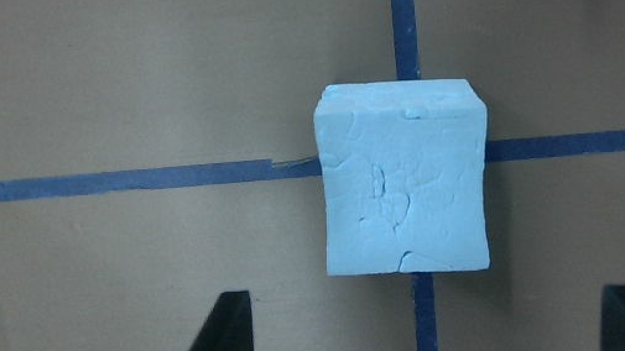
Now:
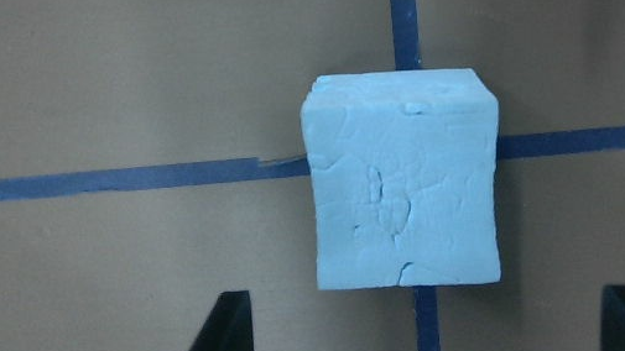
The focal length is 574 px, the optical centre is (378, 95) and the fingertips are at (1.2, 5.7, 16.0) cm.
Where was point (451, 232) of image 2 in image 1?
[445, 224]
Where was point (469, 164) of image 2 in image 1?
[461, 163]
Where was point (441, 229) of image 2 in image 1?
[436, 221]
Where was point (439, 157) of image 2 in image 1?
[435, 157]
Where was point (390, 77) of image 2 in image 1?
[392, 86]
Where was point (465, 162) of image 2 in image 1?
[458, 161]
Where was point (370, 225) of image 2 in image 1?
[374, 217]
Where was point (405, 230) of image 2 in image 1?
[405, 222]
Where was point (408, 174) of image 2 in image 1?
[407, 172]
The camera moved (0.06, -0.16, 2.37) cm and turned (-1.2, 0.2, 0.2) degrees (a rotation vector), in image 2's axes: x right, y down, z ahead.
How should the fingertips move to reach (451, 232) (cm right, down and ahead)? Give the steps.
Same point in image 1: (445, 224)
Lens distortion: small
Corrected for the turn = (445, 224) rotated by (1.2, -0.2, -0.2) degrees = (443, 211)
Disparity in y = 211 − 232 = -21 px
Pixels from centre = 211 − 95 = 116 px
Depth = (focal length × move down − pixels from centre × move ahead) / disparity = (574 × (-0.16) − 116 × 2.37) / (-21) = (-91.84 − 274.92) / (-21) = -366.76 / (-21) = 17.5 cm
Right of the camera = (x − centre x) × depth / focal length = (451 − 378) × 17.5 / 574 = 2.2 cm
Down from the camera = (y − centre y) × depth / focal length = (232 − 95) × 17.5 / 574 = 4.2 cm
From the fingertips = (right, down, depth) − fingertips = (2.2, 4.2, 17.5) − (1.2, 5.7, 16.0) = (1.0, -1.5, 1.5) cm
Between the fingers? no
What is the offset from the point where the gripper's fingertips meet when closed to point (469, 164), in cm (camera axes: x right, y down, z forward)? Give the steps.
Same point in image 1: (461, 163)
Lens distortion: small
Corrected for the turn = (461, 163) rotated by (1.2, -0.2, -0.2) degrees = (459, 151)
Disparity in y = 151 − 164 = -13 px
Pixels from centre = 151 − 95 = 56 px
Depth = (focal length × move down − pixels from centre × move ahead) / disparity = (574 × (-0.16) − 56 × 2.37) / (-13) = (-91.84 − 132.72) / (-13) = -224.56 / (-13) = 17.3 cm
Right of the camera = (x − centre x) × depth / focal length = (469 − 378) × 17.3 / 574 = 2.7 cm
Down from the camera = (y − centre y) × depth / focal length = (164 − 95) × 17.3 / 574 = 2.1 cm
From the fingertips = (right, down, depth) − fingertips = (2.7, 2.1, 17.3) − (1.2, 5.7, 16.0) = (1.5, -3.6, 1.3) cm
Between the fingers? no
